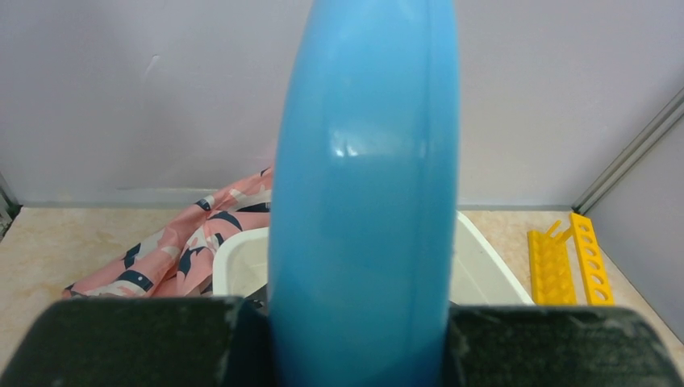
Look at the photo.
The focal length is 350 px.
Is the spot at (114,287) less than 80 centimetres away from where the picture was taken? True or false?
True.
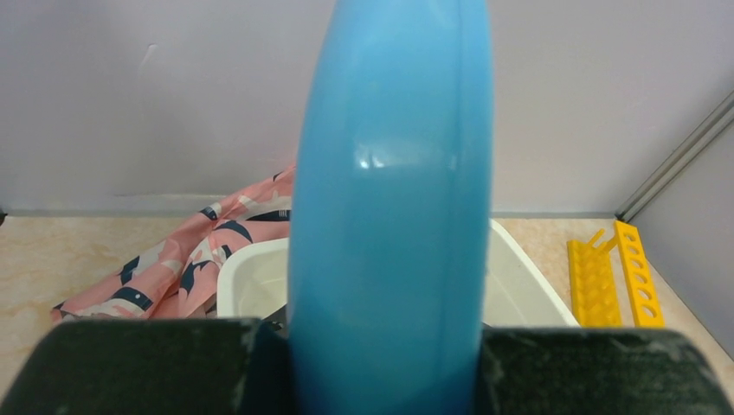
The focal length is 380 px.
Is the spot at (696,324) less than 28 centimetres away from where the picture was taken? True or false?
False.
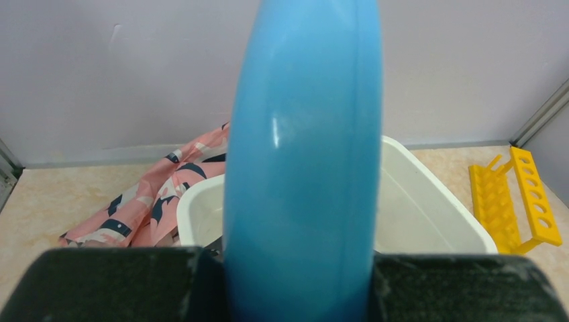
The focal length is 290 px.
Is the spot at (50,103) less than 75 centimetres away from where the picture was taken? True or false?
True.
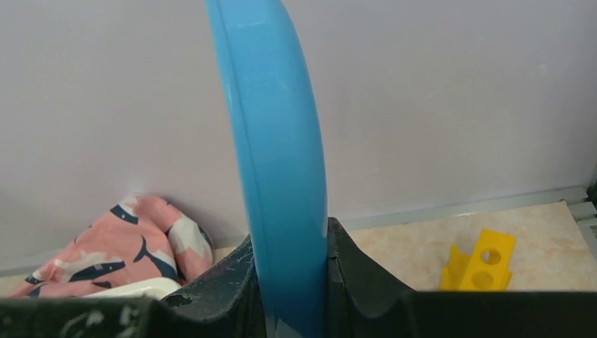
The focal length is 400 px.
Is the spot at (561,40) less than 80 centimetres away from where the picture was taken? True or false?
True.
